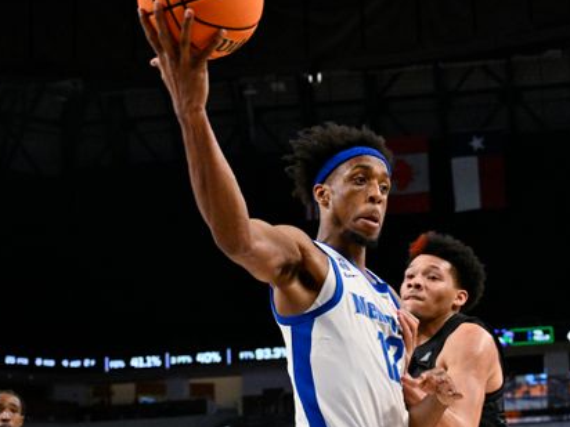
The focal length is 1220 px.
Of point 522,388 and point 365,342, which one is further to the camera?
point 522,388

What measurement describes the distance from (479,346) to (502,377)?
0.37 meters

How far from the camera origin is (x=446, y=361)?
4.51 meters

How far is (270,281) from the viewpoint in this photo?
138 inches

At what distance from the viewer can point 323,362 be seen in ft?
11.8

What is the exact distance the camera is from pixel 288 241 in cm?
345

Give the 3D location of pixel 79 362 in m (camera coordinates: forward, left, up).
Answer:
(39.92, 6.69, -4.88)

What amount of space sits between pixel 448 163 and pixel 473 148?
1547 mm

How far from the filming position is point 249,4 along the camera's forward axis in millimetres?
3883

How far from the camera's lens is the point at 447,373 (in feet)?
13.3

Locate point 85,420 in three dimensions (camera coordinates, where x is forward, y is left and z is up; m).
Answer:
(40.04, 6.55, -6.81)

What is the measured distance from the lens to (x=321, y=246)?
3.73 m

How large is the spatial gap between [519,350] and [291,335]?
35.6 m

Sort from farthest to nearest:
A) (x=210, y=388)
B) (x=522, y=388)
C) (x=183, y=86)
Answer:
(x=210, y=388) > (x=522, y=388) > (x=183, y=86)

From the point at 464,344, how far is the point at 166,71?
183cm

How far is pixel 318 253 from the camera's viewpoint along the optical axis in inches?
141

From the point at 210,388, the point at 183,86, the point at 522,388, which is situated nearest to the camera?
the point at 183,86

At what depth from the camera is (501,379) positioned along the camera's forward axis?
4737mm

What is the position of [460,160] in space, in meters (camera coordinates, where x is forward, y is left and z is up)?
(35.78, -5.17, 1.56)

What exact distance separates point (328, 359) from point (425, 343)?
1497mm

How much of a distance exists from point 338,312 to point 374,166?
0.59 metres

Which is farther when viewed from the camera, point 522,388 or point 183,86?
point 522,388

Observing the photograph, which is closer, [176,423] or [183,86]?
[183,86]
